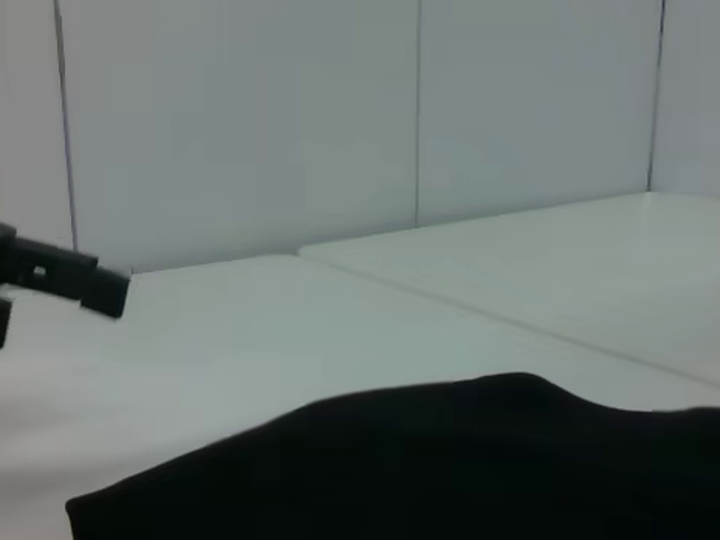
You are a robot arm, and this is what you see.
From where the picture was taken, the spot at 211,355 is about 62 cm away.
Looking at the spot at 327,347 and the spot at 285,509, the camera sits closer to the spot at 285,509.
Of the spot at 5,399 and the spot at 56,313, the one in front from the camera's view is the spot at 5,399.
The camera sees the spot at 445,62 at a depth of 103 cm.
Seen from the camera, the spot at 548,14 lies at a depth of 110 cm.
